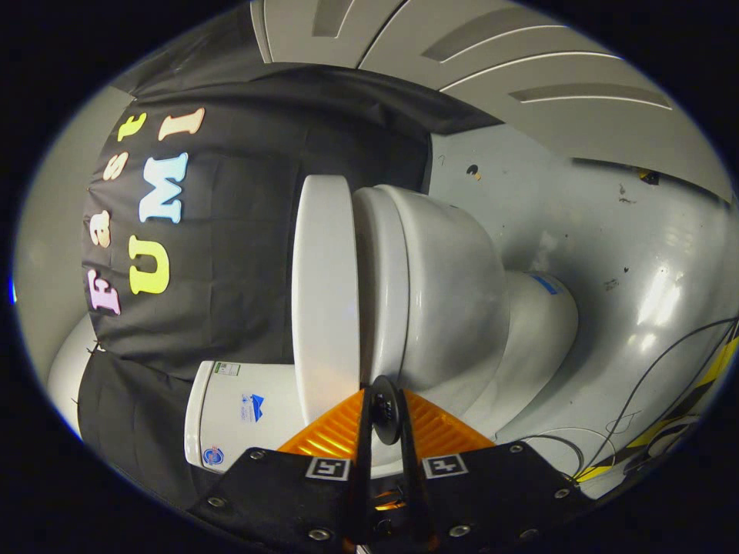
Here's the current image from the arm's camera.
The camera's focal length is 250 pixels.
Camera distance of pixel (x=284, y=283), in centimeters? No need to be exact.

101 centimeters

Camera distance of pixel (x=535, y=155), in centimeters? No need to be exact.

38 centimeters

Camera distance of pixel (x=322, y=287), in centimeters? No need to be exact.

12 centimeters

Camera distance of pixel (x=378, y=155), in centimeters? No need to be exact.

89 centimeters

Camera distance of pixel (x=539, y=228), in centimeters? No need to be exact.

38 centimeters

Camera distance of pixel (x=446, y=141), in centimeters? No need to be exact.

70 centimeters

